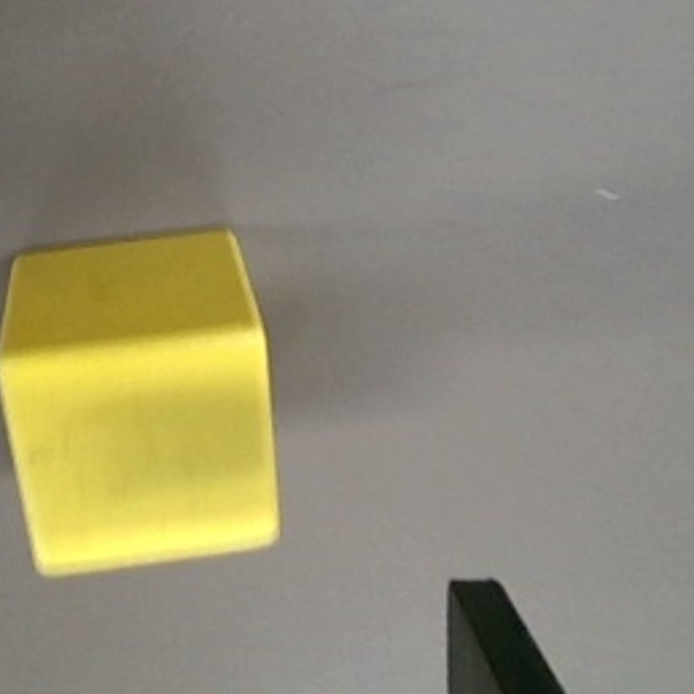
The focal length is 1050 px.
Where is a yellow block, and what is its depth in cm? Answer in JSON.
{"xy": [138, 402], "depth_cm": 18.8}
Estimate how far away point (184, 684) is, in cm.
27.8
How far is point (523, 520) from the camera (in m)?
0.27
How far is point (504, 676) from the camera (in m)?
0.12
